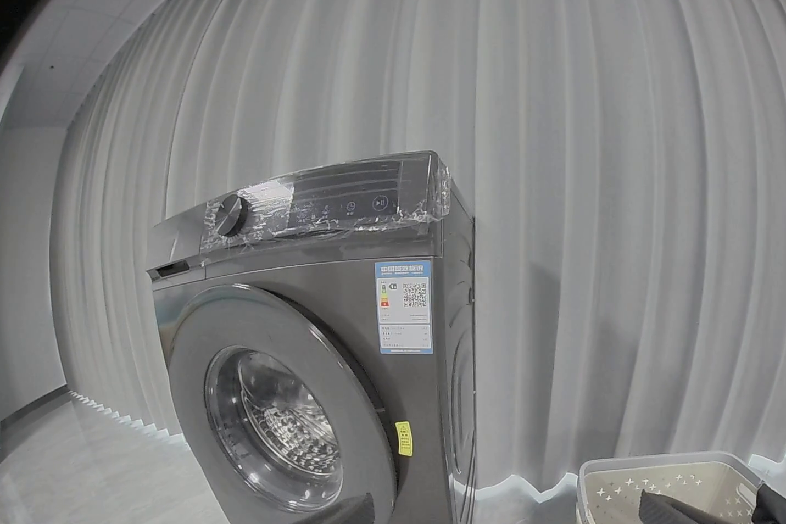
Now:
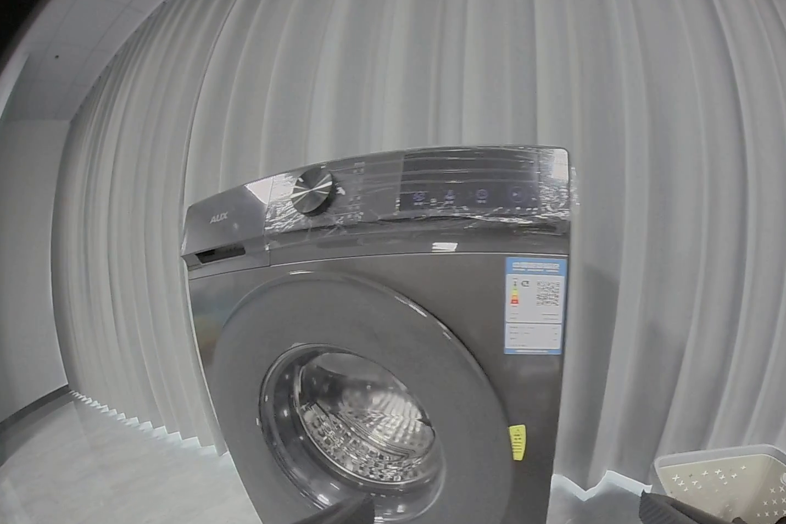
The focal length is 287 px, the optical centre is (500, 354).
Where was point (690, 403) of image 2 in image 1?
[649, 405]
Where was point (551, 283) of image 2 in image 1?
[417, 284]
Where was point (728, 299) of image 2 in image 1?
[688, 295]
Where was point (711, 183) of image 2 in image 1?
[665, 173]
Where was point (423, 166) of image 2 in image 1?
[308, 185]
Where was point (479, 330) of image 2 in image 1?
[357, 332]
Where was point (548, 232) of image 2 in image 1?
[413, 235]
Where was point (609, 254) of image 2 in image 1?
[552, 252]
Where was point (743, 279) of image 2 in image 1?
[704, 274]
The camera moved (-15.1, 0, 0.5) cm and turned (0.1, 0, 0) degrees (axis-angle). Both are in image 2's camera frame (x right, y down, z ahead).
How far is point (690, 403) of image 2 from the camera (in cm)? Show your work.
Match in image 1: (649, 405)
Lens distortion: too large to triangulate
Estimated depth ~ 81.5 cm
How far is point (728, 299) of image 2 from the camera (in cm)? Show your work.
Match in image 1: (688, 295)
Lens distortion: too large to triangulate
Estimated depth ~ 71.4 cm
